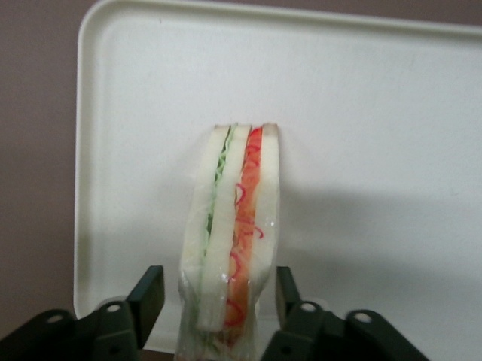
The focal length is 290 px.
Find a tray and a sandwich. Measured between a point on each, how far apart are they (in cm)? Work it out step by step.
Tray: at (376, 113), depth ≈ 20.7 cm
Sandwich: at (230, 241), depth ≈ 14.8 cm
Gap across the image ≈ 12.9 cm
Depth gap = 20.7 - 14.8 = 5.9 cm
Distance = sqrt(gap across the image^2 + depth gap^2) = sqrt(12.9^2 + 5.9^2) = 14.2 cm
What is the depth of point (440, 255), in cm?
22.1
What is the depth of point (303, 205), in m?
0.220
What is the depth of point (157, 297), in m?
0.142
